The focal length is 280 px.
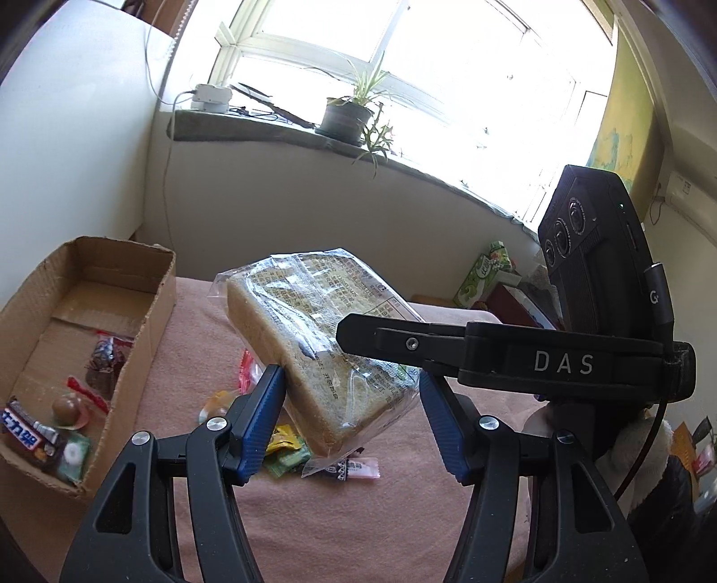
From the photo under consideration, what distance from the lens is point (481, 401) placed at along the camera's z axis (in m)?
0.320

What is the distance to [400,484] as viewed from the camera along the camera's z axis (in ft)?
0.661

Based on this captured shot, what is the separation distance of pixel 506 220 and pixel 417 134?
2.671ft

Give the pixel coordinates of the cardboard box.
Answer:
(88, 341)

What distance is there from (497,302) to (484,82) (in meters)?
1.464

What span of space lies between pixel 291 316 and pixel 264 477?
140 millimetres

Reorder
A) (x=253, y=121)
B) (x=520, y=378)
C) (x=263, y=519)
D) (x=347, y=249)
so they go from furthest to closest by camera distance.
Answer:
(x=347, y=249), (x=253, y=121), (x=263, y=519), (x=520, y=378)

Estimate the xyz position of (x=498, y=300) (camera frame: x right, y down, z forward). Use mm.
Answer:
(566, 7, 969)

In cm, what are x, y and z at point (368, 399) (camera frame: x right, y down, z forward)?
(0.6, 4.4, 11.5)

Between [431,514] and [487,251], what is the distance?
40.02 inches

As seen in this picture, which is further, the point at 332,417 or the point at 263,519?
the point at 263,519

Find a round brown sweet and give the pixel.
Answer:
[66,408]

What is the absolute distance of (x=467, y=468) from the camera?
0.202 feet

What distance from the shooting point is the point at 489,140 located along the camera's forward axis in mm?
1469

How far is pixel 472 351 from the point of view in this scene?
74mm

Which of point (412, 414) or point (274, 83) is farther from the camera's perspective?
point (274, 83)

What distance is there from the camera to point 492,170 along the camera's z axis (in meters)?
1.628

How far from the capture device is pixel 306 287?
0.485 feet

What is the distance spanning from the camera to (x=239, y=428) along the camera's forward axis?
73 millimetres
